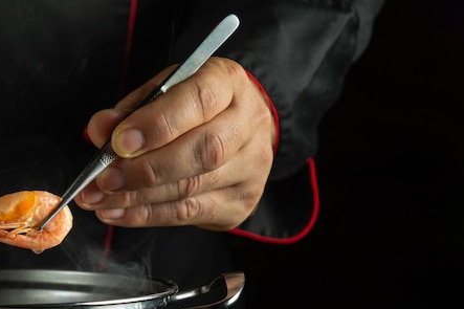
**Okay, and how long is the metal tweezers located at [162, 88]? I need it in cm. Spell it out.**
Fifteen centimetres

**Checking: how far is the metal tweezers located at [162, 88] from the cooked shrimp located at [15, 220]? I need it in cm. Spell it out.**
Eleven centimetres

